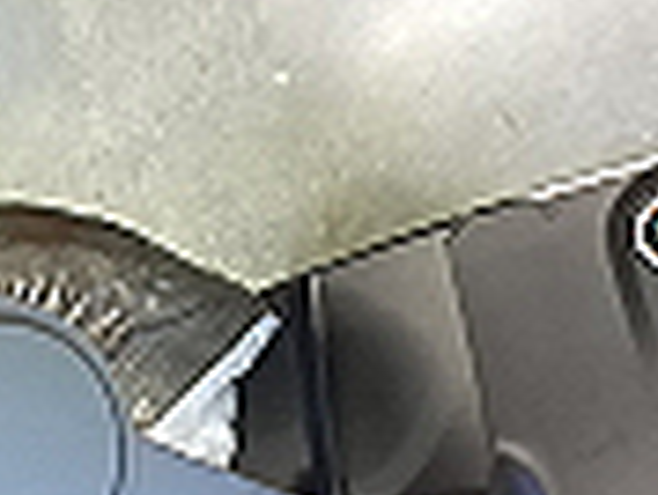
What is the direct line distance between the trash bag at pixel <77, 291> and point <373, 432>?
0.308 m
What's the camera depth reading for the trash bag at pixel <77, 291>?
0.477 m
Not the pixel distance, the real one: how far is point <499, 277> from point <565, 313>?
0.060 m
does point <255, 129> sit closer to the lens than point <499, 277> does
no
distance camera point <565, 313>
0.494 m
